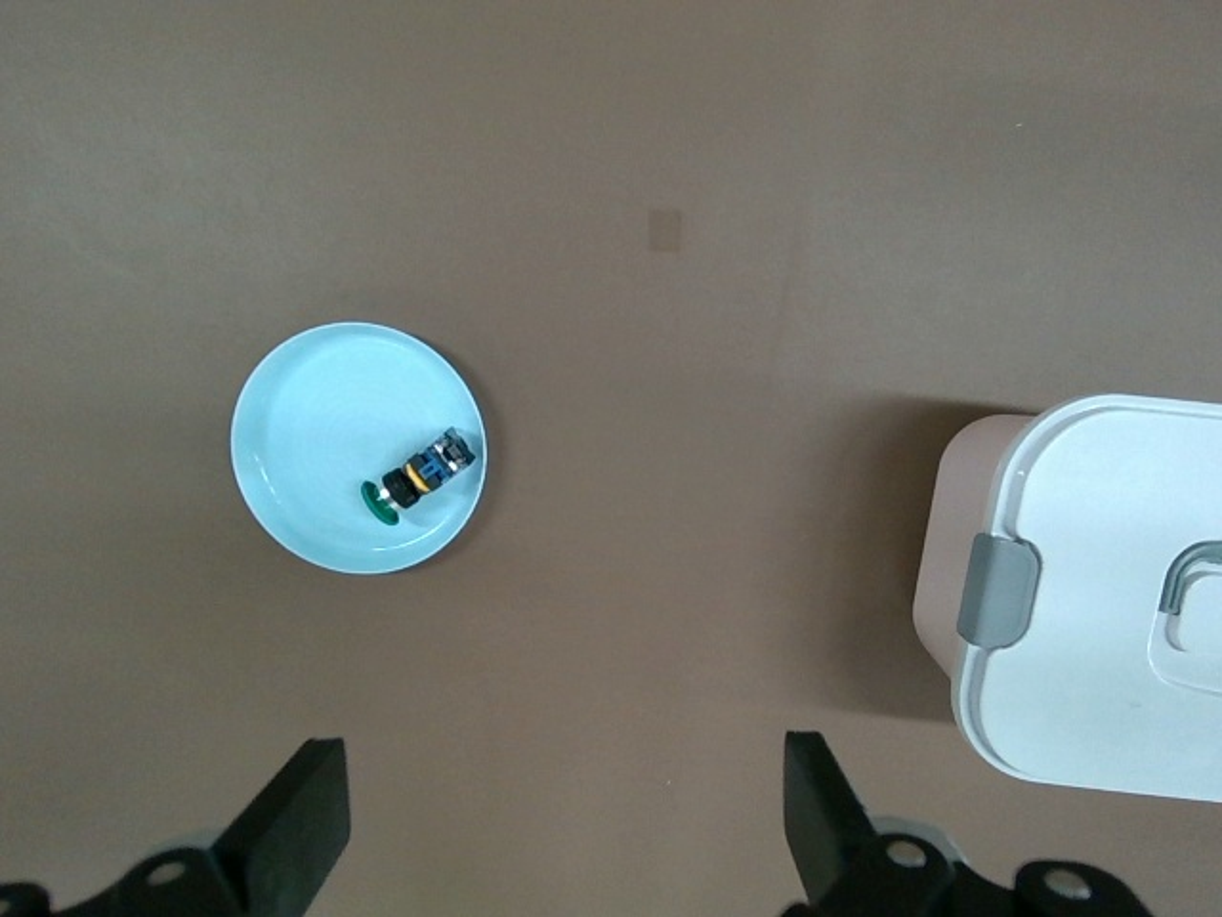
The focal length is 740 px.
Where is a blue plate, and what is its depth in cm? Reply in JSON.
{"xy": [346, 400], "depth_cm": 54.5}
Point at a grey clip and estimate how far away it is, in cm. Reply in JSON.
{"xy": [1003, 568], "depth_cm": 41.2}
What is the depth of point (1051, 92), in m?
0.521
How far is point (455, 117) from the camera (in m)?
0.518
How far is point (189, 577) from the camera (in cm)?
56.8
